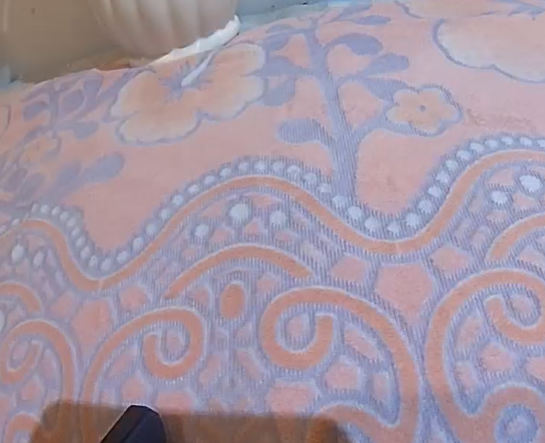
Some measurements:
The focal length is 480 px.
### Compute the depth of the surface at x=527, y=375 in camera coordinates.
10.2 centimetres

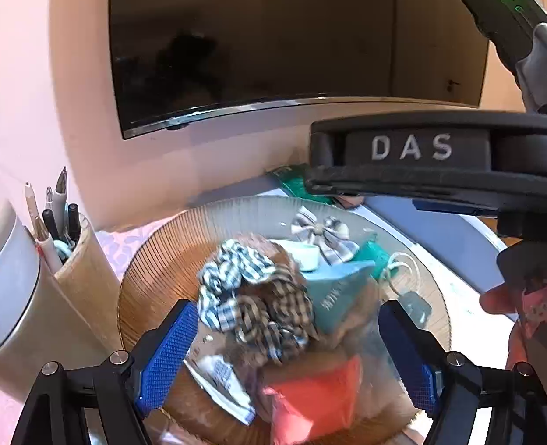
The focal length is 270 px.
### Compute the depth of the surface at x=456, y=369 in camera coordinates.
5.8 centimetres

